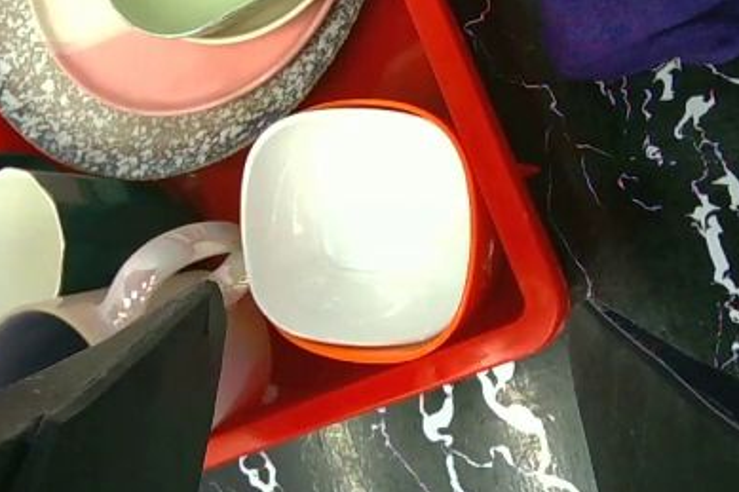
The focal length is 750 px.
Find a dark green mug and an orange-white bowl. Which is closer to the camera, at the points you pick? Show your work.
Dark green mug: at (29, 238), depth ≈ 36.5 cm
Orange-white bowl: at (360, 223), depth ≈ 31.9 cm
Depths: 31.9 < 36.5
Closer: orange-white bowl
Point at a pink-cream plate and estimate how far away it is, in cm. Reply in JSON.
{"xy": [162, 67], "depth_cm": 41.2}
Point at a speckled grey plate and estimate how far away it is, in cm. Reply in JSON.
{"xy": [29, 114], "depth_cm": 43.2}
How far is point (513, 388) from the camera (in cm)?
36.7
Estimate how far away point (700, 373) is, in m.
0.100
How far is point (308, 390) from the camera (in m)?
0.358
